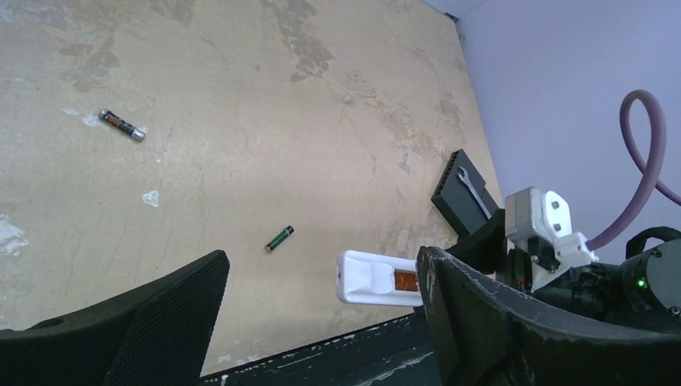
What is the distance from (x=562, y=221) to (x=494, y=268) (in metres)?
0.123

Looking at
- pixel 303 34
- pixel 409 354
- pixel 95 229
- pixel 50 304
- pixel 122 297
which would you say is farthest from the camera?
pixel 303 34

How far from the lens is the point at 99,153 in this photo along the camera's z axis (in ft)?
1.080

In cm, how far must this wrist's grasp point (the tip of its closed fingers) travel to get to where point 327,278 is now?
32.1

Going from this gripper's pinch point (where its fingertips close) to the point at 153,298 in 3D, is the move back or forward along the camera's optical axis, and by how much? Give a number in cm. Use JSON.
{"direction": "back", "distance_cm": 5.9}

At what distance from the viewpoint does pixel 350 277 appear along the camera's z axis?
0.315 meters

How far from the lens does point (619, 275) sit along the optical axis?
26.2cm

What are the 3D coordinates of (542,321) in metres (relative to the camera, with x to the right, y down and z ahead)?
(0.041, 0.026, 0.071)

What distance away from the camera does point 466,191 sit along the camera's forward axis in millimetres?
696

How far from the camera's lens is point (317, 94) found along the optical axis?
54.0 cm

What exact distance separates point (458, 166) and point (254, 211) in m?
0.454

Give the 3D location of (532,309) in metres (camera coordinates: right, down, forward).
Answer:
(0.045, 0.027, 0.082)

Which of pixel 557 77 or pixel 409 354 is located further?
pixel 557 77

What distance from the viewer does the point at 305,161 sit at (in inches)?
19.18

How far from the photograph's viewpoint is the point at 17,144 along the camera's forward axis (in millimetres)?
293

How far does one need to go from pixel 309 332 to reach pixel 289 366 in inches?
1.76

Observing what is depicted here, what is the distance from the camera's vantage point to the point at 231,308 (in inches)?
14.54

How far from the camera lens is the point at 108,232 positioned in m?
0.317

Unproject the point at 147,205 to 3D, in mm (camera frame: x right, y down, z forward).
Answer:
(-199, 9, 344)

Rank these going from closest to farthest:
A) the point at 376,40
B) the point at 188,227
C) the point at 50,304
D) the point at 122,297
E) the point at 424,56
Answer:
the point at 122,297 → the point at 50,304 → the point at 188,227 → the point at 376,40 → the point at 424,56

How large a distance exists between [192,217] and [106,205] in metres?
0.078

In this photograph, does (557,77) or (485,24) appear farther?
(485,24)

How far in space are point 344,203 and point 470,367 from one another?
42.0cm

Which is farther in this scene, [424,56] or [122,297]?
[424,56]

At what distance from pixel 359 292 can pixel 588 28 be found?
0.812m

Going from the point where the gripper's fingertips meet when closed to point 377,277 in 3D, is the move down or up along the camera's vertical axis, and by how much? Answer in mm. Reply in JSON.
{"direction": "down", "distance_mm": 53}

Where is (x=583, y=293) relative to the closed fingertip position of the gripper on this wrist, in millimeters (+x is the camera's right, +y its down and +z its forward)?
(206, 57, 137)
